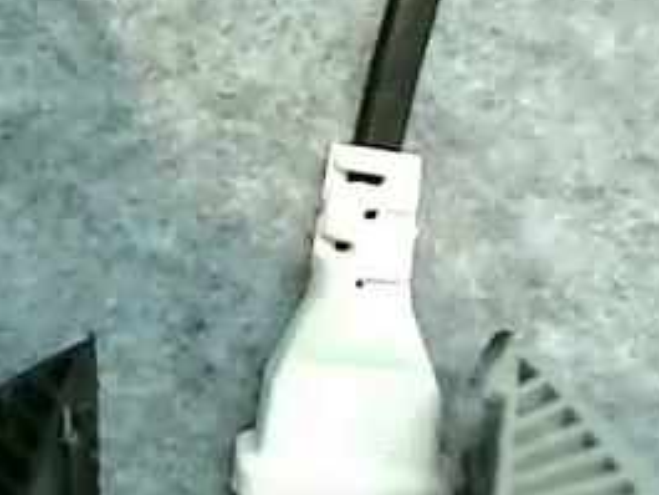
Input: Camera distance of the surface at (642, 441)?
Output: roughly 5.4 inches
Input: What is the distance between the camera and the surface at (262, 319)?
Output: roughly 5.0 inches
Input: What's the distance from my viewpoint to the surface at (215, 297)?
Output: roughly 4.9 inches
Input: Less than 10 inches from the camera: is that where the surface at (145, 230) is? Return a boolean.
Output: true
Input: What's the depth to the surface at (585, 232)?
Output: roughly 5.1 inches
